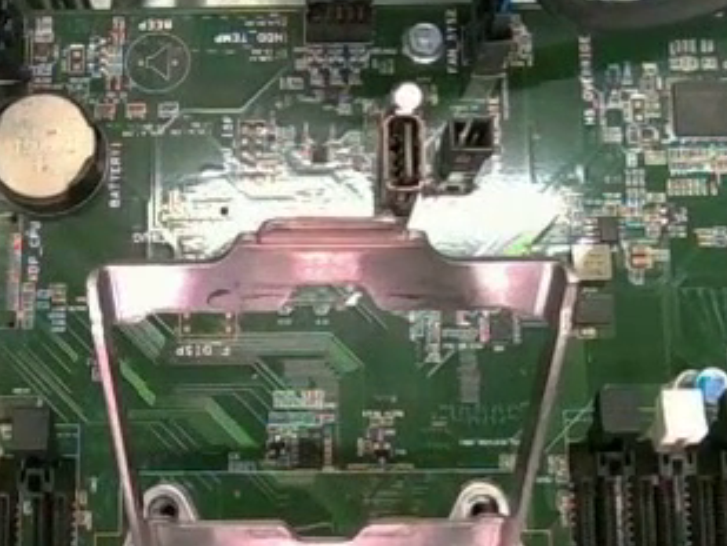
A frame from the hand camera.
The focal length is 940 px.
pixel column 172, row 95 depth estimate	18.0 cm.
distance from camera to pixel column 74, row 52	18.0 cm.
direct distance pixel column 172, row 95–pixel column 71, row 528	8.3 cm.
